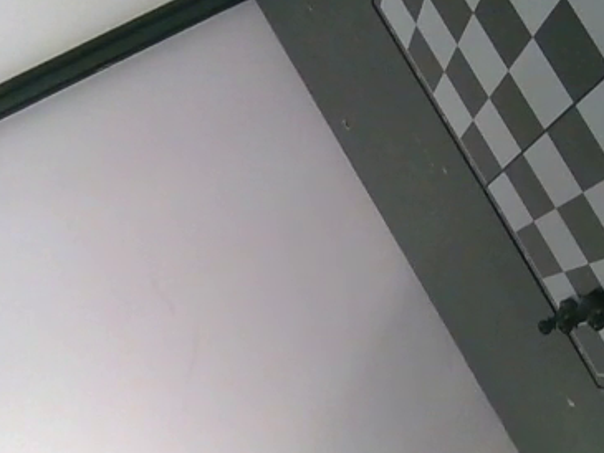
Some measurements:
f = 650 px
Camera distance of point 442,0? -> 323 mm, roughly.
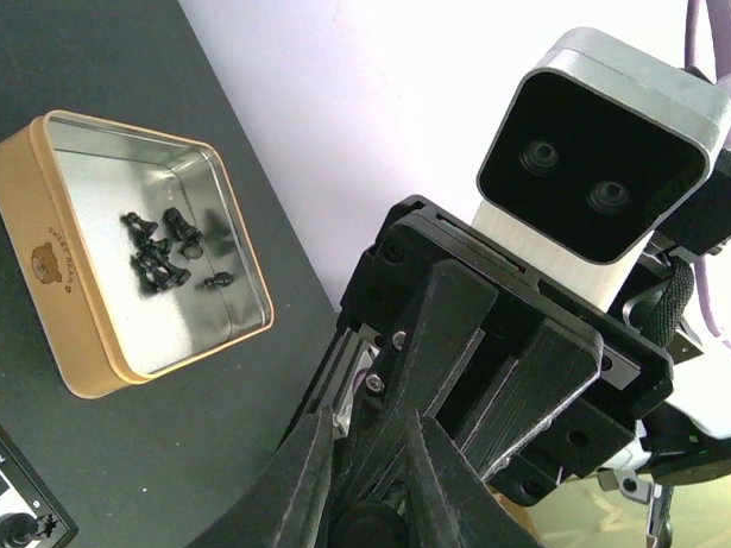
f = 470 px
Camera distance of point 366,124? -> 650 mm, roughly.
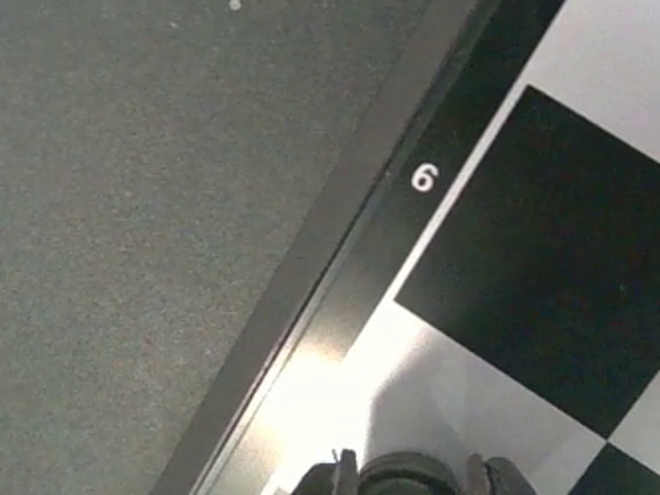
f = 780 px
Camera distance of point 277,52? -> 114 mm, roughly.
